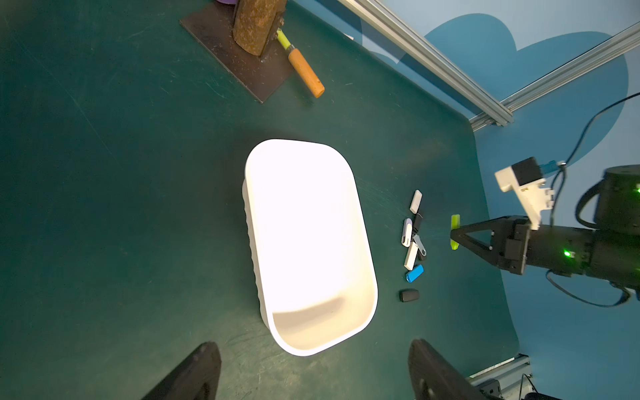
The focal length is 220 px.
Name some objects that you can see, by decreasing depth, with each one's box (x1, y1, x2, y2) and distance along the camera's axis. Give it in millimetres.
white USB flash drive: [410, 190, 422, 214], 496 mm
white USB flash drive: [401, 218, 412, 247], 456 mm
white USB flash drive: [404, 241, 418, 271], 451 mm
blue USB flash drive: [406, 264, 424, 283], 438 mm
knife with orange handle: [277, 29, 325, 98], 373 mm
white plastic bin: [243, 139, 378, 356], 330 mm

